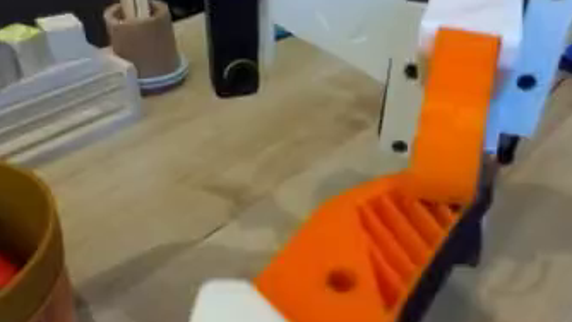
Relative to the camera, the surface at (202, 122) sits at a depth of 0.576 m.
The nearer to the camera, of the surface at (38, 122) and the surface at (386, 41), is the surface at (386, 41).
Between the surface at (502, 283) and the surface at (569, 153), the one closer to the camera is the surface at (502, 283).
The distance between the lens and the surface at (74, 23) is 0.552 m.
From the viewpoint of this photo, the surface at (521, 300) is 0.382 m away.
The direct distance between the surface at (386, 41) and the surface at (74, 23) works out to 0.349 m.
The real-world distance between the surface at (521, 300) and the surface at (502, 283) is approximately 0.018 m.
